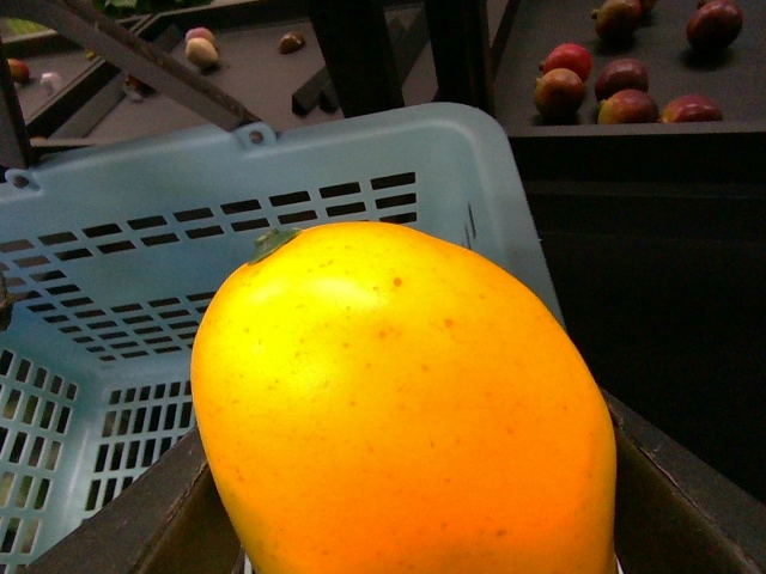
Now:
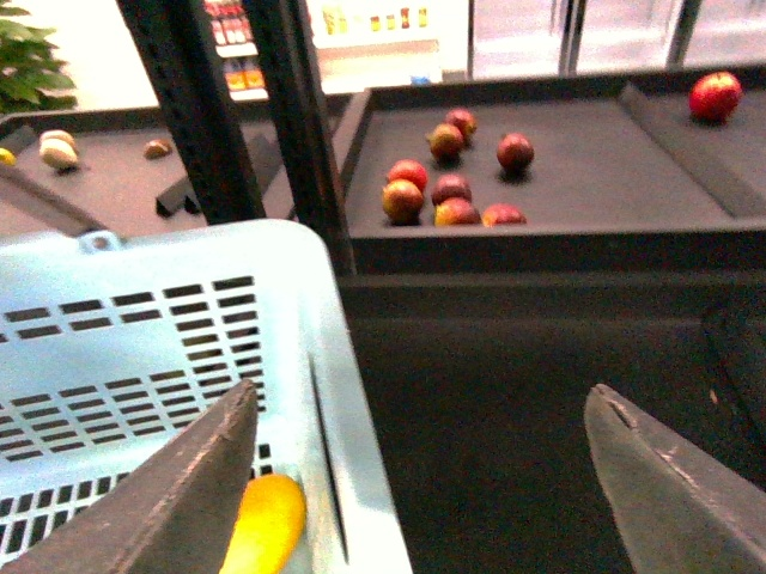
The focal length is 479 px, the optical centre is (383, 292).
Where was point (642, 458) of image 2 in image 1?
on the gripper
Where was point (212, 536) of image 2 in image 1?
on the gripper
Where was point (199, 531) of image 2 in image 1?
on the gripper
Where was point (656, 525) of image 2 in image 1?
on the gripper
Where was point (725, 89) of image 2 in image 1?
out of view
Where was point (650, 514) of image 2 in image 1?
on the gripper
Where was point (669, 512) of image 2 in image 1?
on the gripper
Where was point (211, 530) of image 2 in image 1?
on the gripper
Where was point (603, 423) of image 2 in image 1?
on the gripper
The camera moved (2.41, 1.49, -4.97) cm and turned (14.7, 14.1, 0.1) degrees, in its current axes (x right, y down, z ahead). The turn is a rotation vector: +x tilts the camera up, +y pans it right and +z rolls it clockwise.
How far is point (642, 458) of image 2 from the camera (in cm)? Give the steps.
Same point in image 1: it moves with the camera, so can't triangulate
Depth ≈ 8.0 cm
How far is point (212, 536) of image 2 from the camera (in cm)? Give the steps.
Same point in image 1: it moves with the camera, so can't triangulate
Depth ≈ 7.9 cm
